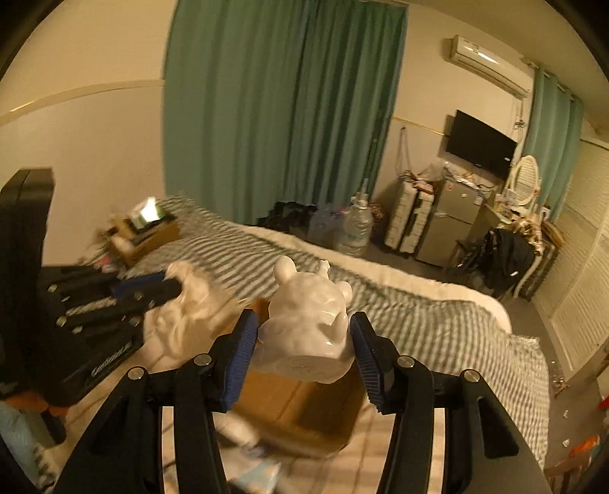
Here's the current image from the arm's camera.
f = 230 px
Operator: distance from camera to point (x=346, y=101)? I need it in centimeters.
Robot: 184.1 centimeters
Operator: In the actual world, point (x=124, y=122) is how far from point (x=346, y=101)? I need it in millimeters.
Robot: 1944 millimeters
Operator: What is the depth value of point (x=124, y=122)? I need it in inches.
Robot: 20.2 inches
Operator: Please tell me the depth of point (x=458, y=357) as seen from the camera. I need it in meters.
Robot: 0.345 meters
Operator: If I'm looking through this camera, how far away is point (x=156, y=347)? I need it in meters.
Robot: 0.302 meters
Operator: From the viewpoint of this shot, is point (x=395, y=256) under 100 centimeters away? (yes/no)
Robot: no
